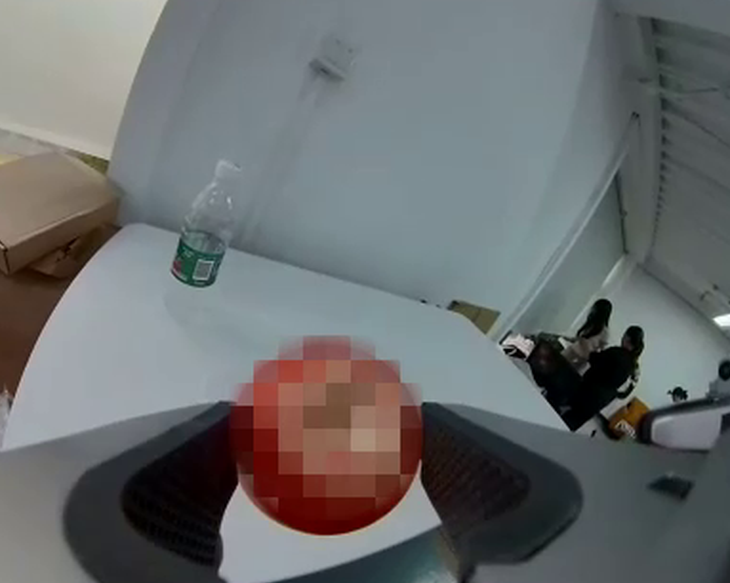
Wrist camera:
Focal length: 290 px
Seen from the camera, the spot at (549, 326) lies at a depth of 347.4 centimetres.
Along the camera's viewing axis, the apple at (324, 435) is 8.8 centimetres out.
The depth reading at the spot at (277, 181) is 62.8 centimetres.
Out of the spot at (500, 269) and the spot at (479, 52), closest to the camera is the spot at (479, 52).
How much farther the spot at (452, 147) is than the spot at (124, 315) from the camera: 52.3 centimetres.
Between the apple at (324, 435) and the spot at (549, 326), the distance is 418.1 centimetres.
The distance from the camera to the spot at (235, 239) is 65.8 centimetres.
